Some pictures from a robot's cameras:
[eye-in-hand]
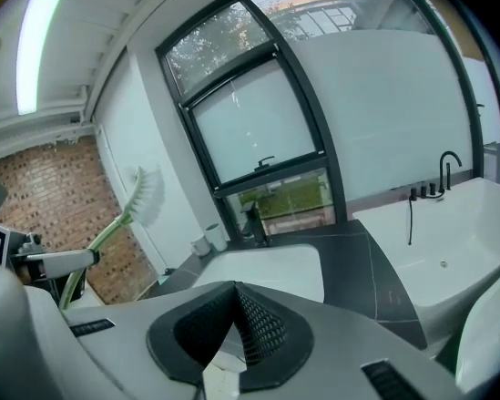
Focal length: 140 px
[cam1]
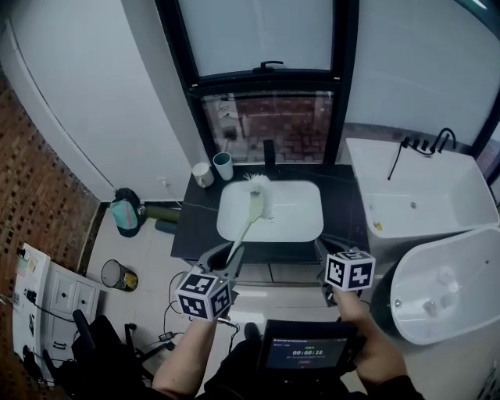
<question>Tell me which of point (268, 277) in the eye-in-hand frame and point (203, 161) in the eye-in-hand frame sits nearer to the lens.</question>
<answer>point (268, 277) in the eye-in-hand frame</answer>
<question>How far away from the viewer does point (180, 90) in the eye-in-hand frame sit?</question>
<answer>43.8 inches</answer>
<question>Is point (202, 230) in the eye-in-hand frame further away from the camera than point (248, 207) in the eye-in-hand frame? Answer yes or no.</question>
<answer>yes</answer>
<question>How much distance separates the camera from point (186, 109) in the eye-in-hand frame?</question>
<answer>44.8 inches</answer>
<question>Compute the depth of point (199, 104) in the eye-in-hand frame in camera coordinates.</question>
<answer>45.4 inches</answer>
